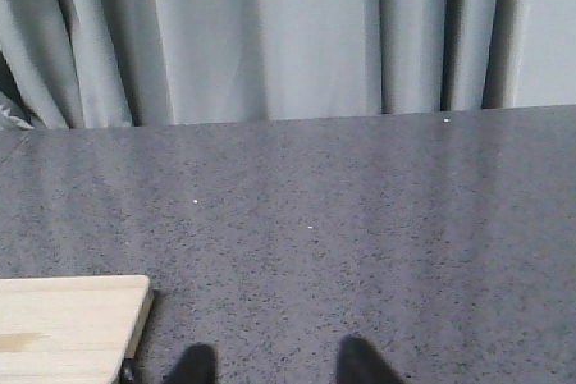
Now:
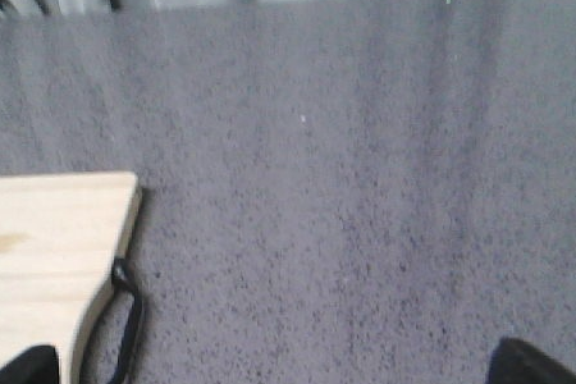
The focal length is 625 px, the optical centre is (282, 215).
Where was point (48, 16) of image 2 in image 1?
[73, 129]
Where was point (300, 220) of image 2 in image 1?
[306, 325]
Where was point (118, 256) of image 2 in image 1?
[127, 357]
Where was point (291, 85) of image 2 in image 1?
[299, 195]
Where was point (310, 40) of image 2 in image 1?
[317, 155]
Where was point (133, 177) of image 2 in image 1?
[145, 280]
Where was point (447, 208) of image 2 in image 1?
[450, 316]
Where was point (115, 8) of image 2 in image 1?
[136, 123]
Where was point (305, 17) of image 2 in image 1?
[313, 134]
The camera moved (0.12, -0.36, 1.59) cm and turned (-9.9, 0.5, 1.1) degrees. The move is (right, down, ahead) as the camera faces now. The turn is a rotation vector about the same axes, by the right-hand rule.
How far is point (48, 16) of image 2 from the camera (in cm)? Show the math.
In image 1: (73, 129)
Lens distortion: small
Corrected for the turn = (73, 129) rotated by (9.9, -0.5, -1.1) degrees = (56, 19)
Shift in x = 56 - 48 = 8 px, too small to triangulate
Depth ≈ 69.5 cm
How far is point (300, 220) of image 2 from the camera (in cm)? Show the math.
In image 1: (306, 325)
Lens distortion: small
Corrected for the turn = (306, 325) rotated by (9.9, -0.5, -1.1) degrees = (301, 215)
Shift in y = 215 - 220 = -5 px, too small to triangulate
Depth ≈ 40.8 cm
